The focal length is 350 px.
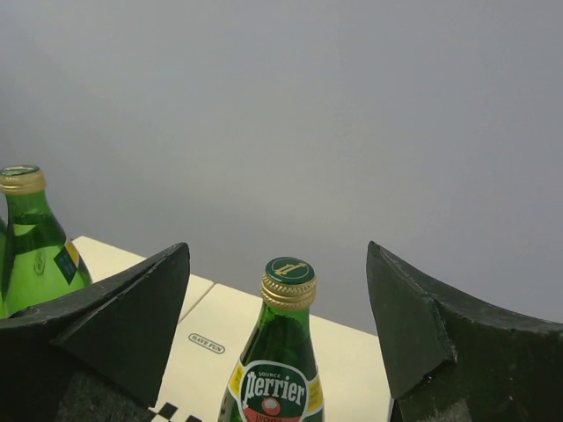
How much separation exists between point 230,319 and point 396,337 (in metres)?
0.31

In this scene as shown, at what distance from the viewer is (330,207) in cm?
47.9

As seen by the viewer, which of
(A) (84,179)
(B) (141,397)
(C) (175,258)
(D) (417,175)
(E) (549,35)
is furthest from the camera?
(A) (84,179)

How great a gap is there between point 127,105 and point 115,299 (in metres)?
0.54

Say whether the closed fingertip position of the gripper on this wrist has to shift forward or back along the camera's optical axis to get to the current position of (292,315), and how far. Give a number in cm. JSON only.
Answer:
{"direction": "forward", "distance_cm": 2.2}

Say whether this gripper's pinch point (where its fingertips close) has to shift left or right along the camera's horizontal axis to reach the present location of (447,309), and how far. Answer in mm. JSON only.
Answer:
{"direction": "right", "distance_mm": 41}

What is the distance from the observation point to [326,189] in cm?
47.2

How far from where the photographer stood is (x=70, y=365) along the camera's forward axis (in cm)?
7.0

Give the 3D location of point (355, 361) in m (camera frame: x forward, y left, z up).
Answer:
(0.352, -0.069, -0.156)

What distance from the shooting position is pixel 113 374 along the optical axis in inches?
3.39

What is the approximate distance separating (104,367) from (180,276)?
0.06 m

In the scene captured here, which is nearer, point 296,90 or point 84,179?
point 296,90

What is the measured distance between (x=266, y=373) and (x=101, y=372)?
0.11 m

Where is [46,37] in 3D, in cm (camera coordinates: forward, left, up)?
(55.6, 39.3, 27.9)

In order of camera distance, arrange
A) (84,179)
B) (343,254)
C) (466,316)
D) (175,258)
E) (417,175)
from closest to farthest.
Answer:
(466,316), (175,258), (417,175), (343,254), (84,179)

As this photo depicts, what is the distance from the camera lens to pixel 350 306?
51.6 centimetres

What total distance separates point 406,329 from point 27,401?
8.7 centimetres

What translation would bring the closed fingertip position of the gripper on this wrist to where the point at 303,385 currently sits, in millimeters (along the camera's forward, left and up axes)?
(32, -14, -75)

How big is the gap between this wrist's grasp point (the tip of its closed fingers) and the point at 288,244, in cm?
38.1

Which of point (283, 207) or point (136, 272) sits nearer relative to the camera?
point (136, 272)

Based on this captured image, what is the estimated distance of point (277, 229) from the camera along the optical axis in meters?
0.53

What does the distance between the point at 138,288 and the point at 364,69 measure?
372 millimetres

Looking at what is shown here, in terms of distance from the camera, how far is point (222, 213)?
0.56 metres

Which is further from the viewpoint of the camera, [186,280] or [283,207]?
[283,207]

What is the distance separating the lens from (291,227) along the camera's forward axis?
0.52 metres

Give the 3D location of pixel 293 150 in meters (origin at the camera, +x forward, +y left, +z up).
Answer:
(0.470, -0.007, 0.079)

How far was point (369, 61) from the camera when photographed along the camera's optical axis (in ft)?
1.28
